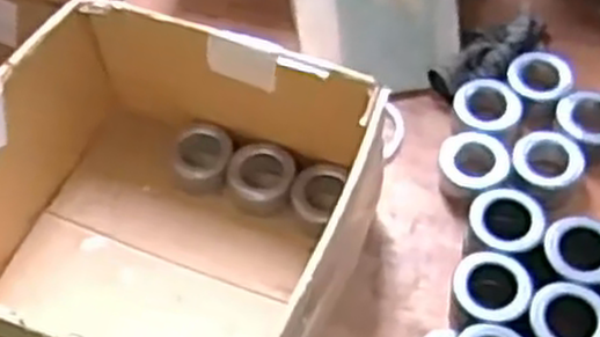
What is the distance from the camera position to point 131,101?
0.94 m

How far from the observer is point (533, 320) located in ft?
2.57

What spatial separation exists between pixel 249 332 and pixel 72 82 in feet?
0.98

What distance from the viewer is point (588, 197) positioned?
910mm

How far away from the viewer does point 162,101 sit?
3.076 feet

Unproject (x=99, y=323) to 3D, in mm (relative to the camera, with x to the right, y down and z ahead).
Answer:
(-195, 150, 883)

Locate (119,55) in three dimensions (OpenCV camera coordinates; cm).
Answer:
(-18.3, -11.6, 91.6)

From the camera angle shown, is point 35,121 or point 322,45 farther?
point 322,45

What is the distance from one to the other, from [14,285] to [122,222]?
119mm

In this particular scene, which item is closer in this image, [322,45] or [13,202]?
[13,202]

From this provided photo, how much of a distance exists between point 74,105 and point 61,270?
0.16 meters

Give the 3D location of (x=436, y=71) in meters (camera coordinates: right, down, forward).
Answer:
(0.148, -0.107, 0.989)

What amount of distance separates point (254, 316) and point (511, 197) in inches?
10.52

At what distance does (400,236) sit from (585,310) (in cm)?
19.8

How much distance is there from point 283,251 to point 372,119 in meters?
0.19

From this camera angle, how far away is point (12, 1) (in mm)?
1176

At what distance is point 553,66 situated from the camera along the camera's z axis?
0.96 meters

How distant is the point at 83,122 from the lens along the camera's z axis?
0.92 metres

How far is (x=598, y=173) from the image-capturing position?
94.4 cm

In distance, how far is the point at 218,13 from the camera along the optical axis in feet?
3.49
